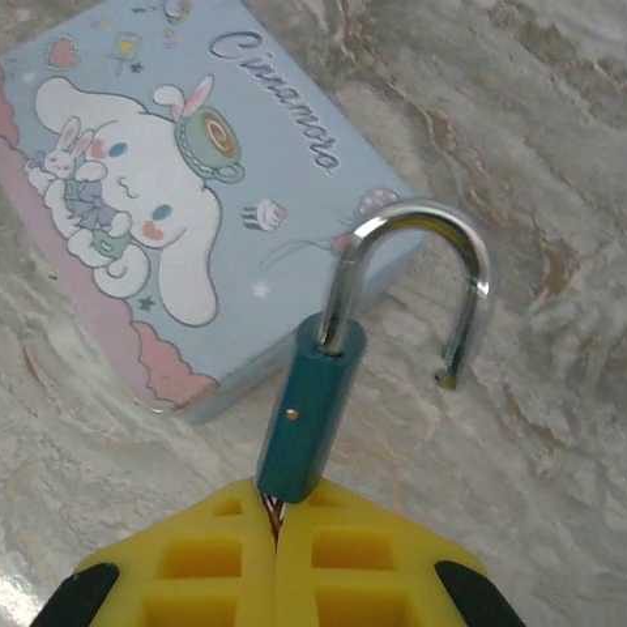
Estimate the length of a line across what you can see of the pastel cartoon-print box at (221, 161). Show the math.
Actual span ≈ 12.7 cm
Endpoints: (53, 269), (324, 96)
Span in pixels = sqrt((324 - 53)^2 + (269 - 96)^2) = 322 px
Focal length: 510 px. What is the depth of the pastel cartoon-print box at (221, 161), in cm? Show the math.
Depth = focal length * actual span / span in pixels = 510 * 12.7 / 322 = 20.1 cm
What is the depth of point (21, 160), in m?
0.20
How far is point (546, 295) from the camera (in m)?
0.26
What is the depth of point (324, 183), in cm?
19.6
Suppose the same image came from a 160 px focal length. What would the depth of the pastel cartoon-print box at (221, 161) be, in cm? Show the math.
Depth = focal length * actual span / span in pixels = 160 * 12.7 / 322 = 6.3 cm
